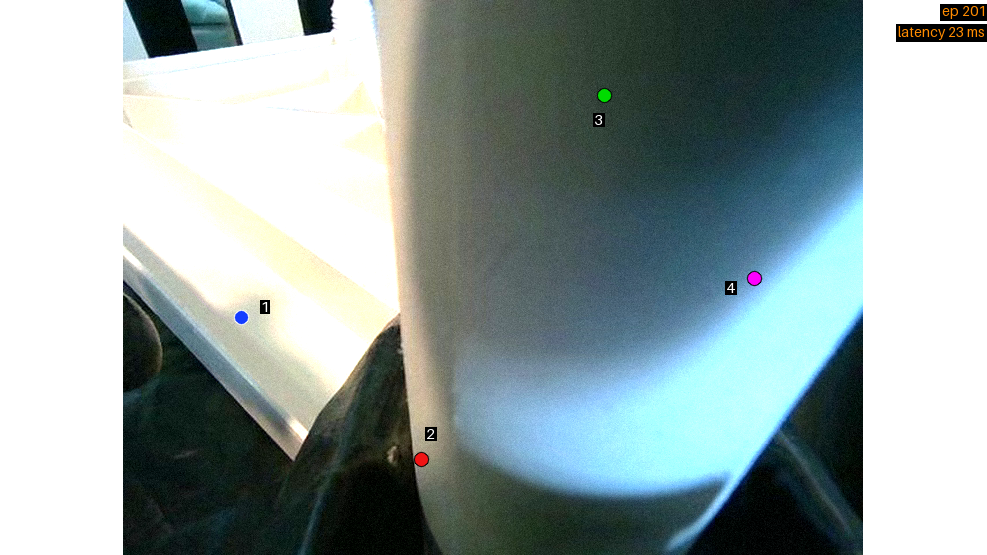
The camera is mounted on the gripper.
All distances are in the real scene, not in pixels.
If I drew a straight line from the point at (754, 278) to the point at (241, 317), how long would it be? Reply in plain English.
The real-world distance between the point at (754, 278) and the point at (241, 317) is approximately 0.160m.

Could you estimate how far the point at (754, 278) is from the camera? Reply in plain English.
The point at (754, 278) lies at roughly 0.052m from the camera.

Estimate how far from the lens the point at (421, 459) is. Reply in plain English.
In camera coordinates, the point at (421, 459) has a depth of 0.060m.

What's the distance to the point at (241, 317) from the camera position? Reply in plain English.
The point at (241, 317) sits 0.161m from the camera.

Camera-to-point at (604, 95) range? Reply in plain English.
In this image, the depth of the point at (604, 95) is roughly 0.043m.

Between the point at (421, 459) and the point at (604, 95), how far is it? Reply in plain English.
Measured point to point, the point at (604, 95) and the point at (421, 459) are 0.048m apart.

